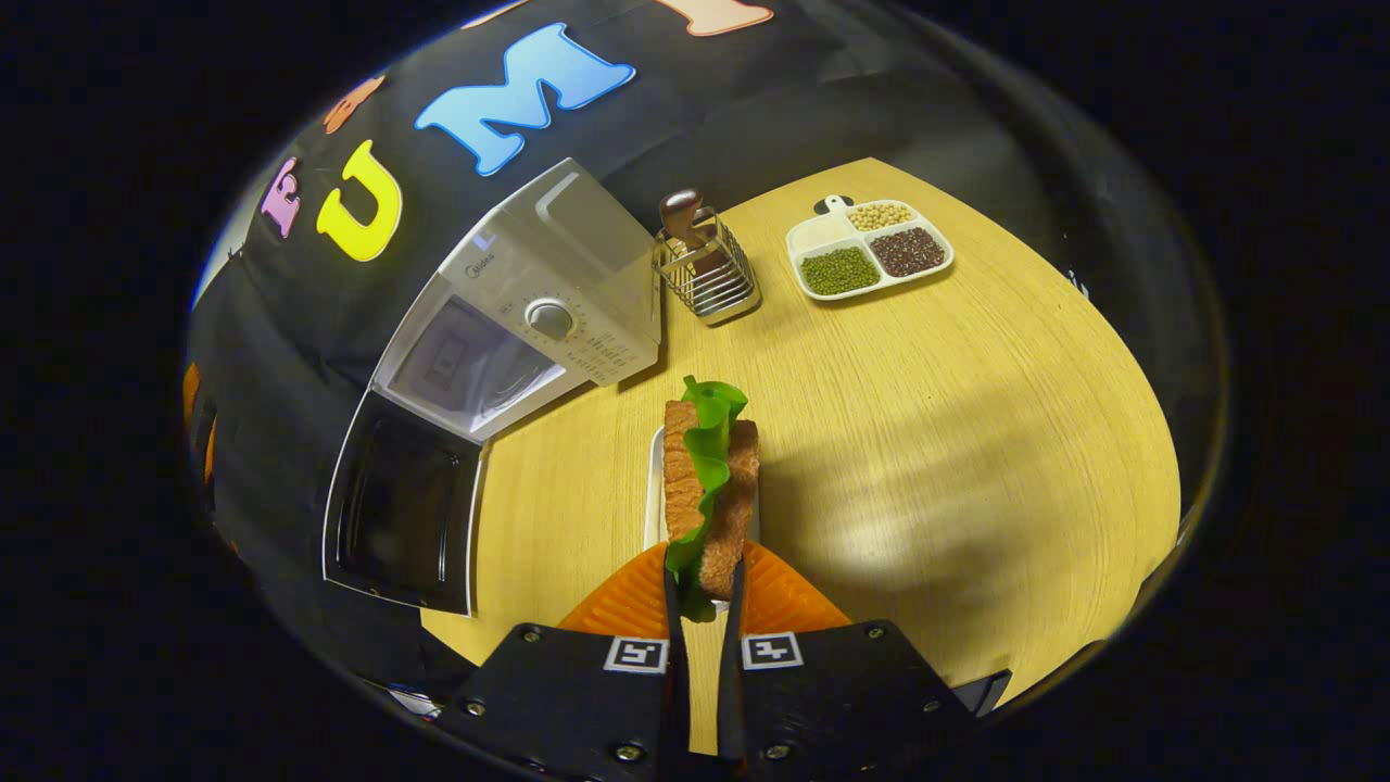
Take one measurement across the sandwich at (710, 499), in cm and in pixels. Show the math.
Actual size ≈ 3.2 cm
Endpoints: (664, 497), (753, 501)
Apparent size = √((753 - 664)² + (501 - 497)²) = 89 px
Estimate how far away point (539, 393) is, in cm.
43.0
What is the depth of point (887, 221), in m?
0.28
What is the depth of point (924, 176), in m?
0.38
